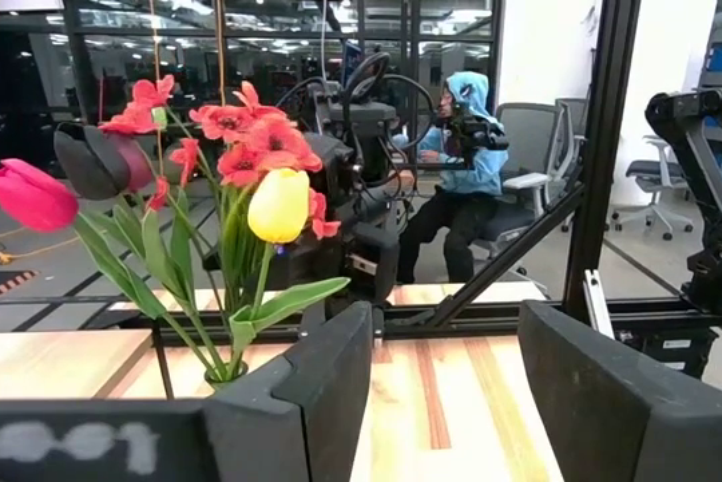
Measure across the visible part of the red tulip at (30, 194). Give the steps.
Real span ~ 3.3 cm
Endpoints: (15, 219), (45, 173)
Span in pixels = sqrt((45 - 15)**2 + (219 - 173)**2) = 55 px
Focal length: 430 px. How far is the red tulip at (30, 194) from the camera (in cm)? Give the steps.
Distance from the camera = focal length * real span / span in pixels = 430 * 3.3 / 55 = 25.8 cm
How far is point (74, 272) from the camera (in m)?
2.84
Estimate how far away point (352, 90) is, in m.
0.42
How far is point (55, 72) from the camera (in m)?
3.82
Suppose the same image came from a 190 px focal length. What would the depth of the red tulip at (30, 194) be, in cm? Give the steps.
Distance from the camera = focal length * real span / span in pixels = 190 * 3.3 / 55 = 11.4 cm
